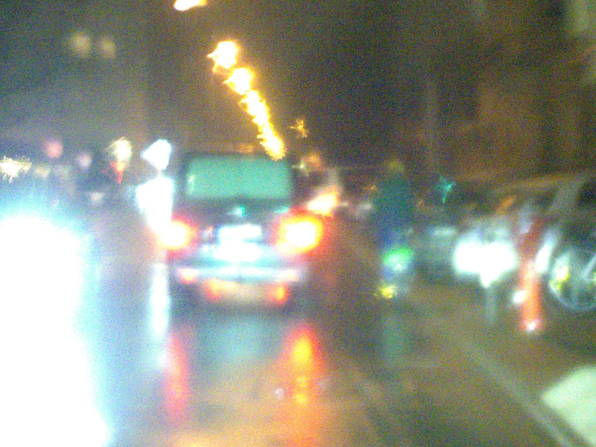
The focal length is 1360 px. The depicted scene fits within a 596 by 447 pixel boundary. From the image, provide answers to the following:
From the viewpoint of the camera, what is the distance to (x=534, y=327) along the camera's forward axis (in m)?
12.6

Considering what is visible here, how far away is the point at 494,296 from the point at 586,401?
16.2ft

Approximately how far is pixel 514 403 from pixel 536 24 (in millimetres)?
34381

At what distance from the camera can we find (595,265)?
14.5 meters

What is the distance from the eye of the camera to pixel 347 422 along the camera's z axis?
26.8 ft

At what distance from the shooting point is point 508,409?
28.4 feet

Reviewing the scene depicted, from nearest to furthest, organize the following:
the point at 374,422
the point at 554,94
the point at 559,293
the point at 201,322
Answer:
the point at 374,422 < the point at 559,293 < the point at 201,322 < the point at 554,94

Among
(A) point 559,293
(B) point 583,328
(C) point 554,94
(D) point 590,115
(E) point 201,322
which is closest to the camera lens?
(B) point 583,328

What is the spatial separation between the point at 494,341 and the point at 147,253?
6060 millimetres

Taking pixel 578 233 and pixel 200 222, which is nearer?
pixel 578 233

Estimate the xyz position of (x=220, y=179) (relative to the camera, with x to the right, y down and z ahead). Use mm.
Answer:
(-945, -539, 16607)

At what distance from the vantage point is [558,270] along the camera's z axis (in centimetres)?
1456

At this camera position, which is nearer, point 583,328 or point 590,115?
point 583,328

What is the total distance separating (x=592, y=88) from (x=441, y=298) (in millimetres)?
22895

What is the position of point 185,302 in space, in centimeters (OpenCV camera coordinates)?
(-138, 96, 1665)

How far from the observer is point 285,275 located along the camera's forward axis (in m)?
16.6

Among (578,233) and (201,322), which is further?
(201,322)

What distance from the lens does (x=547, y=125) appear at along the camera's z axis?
1654 inches

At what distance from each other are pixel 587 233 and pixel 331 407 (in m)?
6.76

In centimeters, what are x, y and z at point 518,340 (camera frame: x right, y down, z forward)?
(191, 101, 1181)

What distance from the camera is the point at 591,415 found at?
8361 millimetres

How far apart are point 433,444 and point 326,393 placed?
63.4 inches

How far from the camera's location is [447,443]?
25.0 ft
